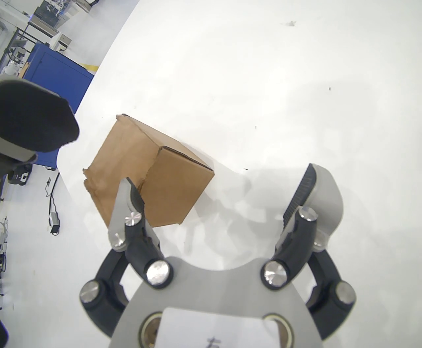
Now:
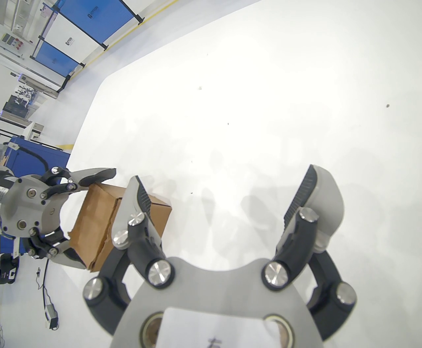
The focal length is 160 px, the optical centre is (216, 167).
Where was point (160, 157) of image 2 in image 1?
[209, 103]
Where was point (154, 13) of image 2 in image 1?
out of view
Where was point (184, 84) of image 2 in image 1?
[267, 10]
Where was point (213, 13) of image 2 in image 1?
out of view
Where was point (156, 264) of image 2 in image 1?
on the gripper
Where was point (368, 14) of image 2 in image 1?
out of view
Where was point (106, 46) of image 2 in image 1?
out of view
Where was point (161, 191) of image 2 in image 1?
[203, 148]
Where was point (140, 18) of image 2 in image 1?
out of view
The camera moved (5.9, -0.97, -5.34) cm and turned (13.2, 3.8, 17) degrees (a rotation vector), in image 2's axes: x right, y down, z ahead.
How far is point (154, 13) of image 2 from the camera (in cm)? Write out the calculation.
Same point in image 1: out of view, so can't triangulate
Estimated depth ≈ 266.8 cm
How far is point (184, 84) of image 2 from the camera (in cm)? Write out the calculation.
Same point in image 1: (267, 10)
Lens distortion: too large to triangulate
Estimated depth ≈ 31.2 cm
